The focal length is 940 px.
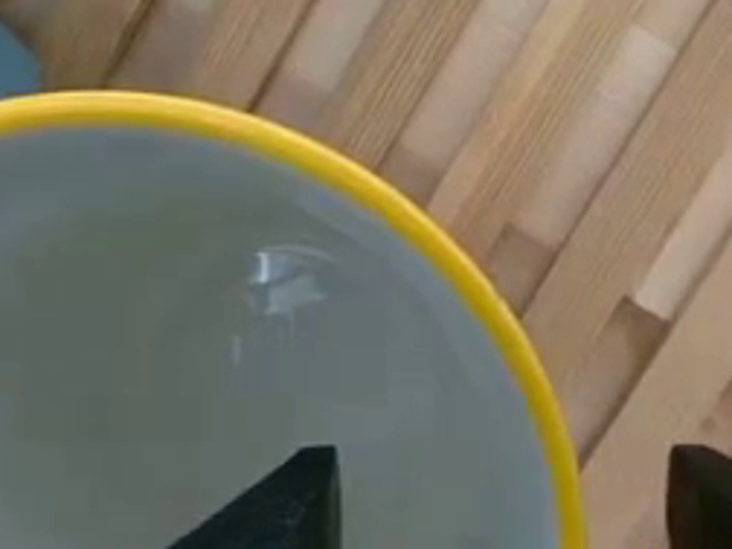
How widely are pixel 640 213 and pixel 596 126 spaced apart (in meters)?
0.019

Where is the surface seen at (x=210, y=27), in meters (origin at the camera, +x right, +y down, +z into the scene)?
(-0.030, -0.048, 0.188)

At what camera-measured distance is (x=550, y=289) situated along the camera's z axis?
0.186 metres

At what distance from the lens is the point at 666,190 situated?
0.183m

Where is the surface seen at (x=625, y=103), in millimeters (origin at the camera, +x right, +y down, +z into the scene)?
(51, -33, 182)

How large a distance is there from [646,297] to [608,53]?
0.158 ft

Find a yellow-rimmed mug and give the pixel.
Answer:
[88, 405]

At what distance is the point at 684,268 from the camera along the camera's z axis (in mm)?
184

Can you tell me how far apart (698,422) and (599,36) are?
0.079 meters

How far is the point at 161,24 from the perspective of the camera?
0.189 meters

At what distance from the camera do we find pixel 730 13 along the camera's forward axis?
7.04 inches

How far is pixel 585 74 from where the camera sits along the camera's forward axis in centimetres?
18.3

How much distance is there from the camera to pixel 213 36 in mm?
188

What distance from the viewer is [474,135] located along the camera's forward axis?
18.5 cm

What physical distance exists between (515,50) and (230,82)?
0.182ft
